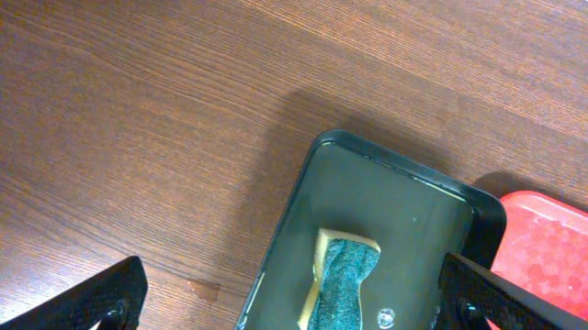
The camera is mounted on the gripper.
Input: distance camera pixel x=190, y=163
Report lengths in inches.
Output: 11.3 inches
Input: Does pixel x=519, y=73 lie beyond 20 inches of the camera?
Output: no
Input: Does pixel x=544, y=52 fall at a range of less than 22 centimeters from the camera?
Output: no
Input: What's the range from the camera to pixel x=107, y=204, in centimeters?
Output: 28.1 centimeters
